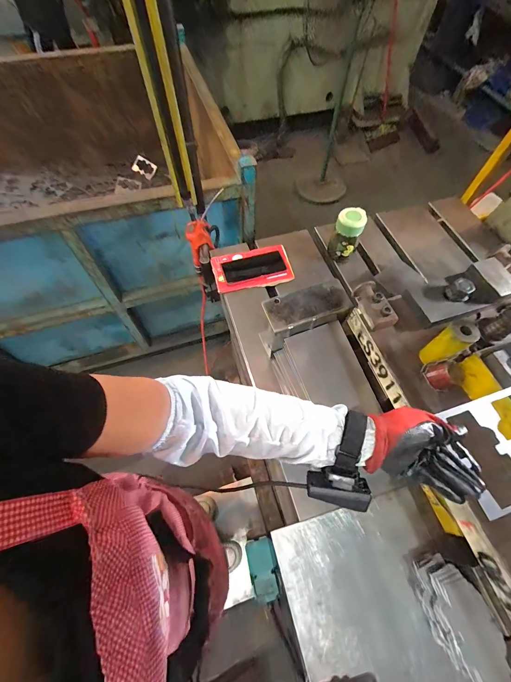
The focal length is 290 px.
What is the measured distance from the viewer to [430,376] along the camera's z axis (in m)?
0.475

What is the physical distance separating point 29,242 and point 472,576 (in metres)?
1.276

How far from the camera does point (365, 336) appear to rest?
0.551 metres

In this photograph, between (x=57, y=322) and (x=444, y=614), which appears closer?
(x=444, y=614)

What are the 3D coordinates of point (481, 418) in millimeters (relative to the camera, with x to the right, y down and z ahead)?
(292, 100, 378)

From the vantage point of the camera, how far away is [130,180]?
1.610 m

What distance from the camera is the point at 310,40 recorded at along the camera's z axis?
1780 millimetres

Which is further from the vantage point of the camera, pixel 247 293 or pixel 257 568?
pixel 257 568

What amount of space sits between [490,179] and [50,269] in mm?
1519

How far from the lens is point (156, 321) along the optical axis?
1.424 m

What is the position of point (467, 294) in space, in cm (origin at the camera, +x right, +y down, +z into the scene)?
(38.4, -8.4, 53.0)

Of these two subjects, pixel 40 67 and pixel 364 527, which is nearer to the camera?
pixel 364 527

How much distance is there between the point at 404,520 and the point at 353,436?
303mm

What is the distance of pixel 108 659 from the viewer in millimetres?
180

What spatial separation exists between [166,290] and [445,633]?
4.049 ft

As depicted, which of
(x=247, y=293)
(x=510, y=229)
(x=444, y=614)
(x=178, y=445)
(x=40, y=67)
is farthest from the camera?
(x=40, y=67)

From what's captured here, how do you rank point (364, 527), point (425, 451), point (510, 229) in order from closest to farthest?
point (425, 451) → point (364, 527) → point (510, 229)

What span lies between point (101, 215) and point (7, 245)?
0.308 m

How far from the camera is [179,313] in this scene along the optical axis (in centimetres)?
138.7

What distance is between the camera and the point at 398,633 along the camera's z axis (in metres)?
0.441

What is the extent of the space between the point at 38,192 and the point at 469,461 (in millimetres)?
2025

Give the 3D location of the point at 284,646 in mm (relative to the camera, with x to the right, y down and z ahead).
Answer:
(109, 1125, 1080)

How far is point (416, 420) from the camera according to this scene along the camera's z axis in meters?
0.338
